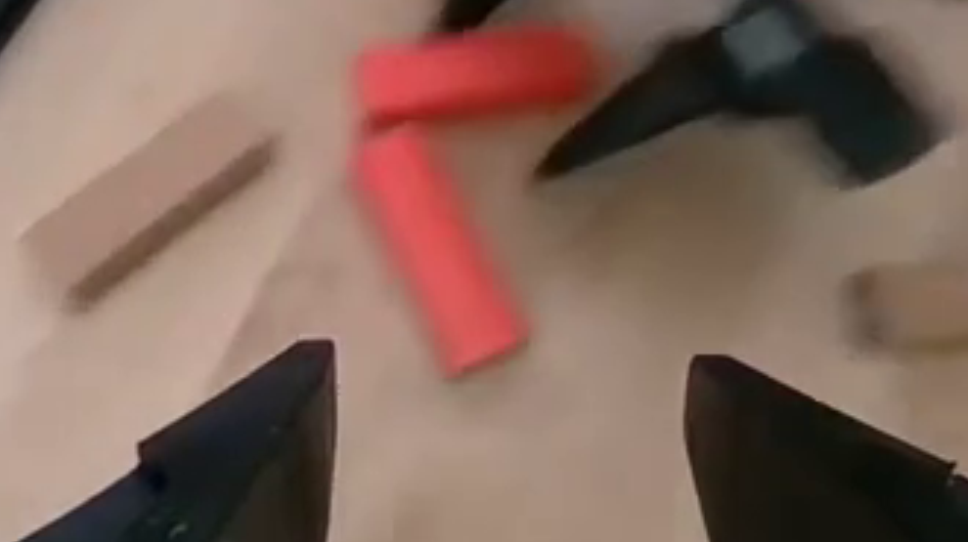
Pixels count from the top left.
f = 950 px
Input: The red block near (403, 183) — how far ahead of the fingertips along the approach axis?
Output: ~17.7cm
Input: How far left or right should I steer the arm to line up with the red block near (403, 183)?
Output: 2.4cm left
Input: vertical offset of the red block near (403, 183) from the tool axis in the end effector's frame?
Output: 2.7cm down
